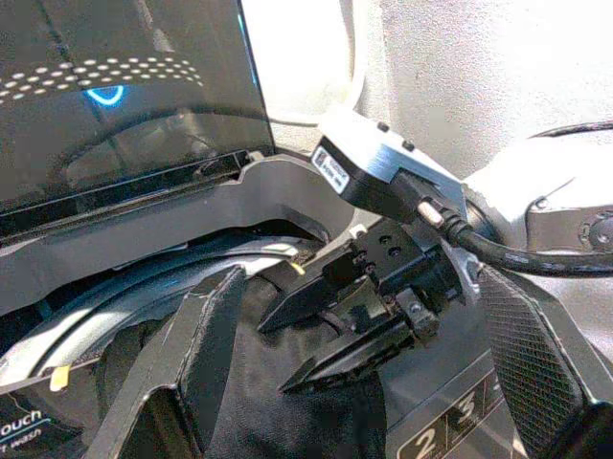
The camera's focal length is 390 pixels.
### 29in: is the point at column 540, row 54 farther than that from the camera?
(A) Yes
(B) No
(B) No

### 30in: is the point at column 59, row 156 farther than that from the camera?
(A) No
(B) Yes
(A) No

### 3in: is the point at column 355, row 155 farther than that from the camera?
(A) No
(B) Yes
(B) Yes

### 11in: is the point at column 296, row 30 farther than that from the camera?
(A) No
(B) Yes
(B) Yes

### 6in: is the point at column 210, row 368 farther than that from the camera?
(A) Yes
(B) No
(B) No

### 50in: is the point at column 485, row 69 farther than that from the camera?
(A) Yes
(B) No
(B) No

